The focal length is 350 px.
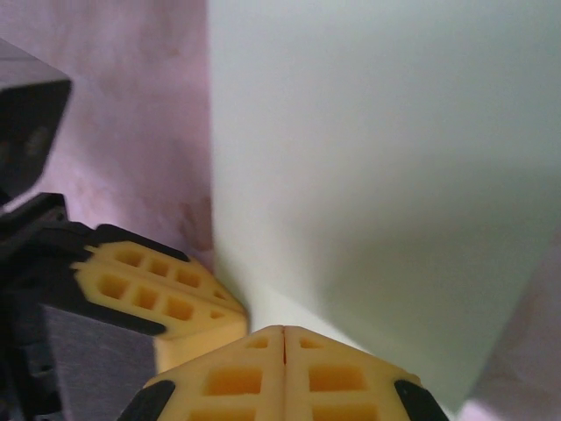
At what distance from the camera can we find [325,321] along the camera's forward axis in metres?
0.114

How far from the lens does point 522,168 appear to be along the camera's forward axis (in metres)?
0.073

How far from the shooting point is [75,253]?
4.73 inches

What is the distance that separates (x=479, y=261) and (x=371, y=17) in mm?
68

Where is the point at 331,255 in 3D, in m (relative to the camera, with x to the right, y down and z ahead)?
(0.016, 0.013, 0.109)

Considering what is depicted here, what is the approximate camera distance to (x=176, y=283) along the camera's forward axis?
132 millimetres

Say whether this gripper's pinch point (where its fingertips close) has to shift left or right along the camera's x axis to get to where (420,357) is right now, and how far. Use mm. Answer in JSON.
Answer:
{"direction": "right", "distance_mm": 38}

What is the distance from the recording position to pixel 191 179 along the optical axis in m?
0.154

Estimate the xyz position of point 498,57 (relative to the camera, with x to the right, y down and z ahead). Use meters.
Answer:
(0.047, -0.034, 0.073)

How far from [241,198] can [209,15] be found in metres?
0.072

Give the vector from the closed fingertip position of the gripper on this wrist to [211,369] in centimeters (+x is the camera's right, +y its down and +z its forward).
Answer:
(-1.5, -0.4, -2.4)

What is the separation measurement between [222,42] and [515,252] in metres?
0.117

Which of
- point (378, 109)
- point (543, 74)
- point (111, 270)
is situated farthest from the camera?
point (111, 270)

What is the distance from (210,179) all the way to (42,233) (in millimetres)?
64

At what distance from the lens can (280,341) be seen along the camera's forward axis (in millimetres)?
80

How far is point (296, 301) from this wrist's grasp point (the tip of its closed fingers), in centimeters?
2.9

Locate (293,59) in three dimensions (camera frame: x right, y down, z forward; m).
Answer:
(0.004, -0.049, 0.109)

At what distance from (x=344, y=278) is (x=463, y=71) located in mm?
64

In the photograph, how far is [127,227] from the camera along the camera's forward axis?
0.203 m

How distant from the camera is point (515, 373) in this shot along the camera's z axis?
0.259ft

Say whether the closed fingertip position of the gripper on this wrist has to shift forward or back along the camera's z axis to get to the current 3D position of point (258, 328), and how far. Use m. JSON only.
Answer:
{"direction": "forward", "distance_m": 0.044}

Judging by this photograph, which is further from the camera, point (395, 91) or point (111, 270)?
point (111, 270)

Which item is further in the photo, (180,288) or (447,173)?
(180,288)

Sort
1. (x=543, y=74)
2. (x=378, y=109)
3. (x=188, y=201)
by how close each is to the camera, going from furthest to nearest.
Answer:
(x=188, y=201), (x=378, y=109), (x=543, y=74)

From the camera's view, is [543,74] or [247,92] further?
[247,92]

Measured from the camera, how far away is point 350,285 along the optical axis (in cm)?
10.6

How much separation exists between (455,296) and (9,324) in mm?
130
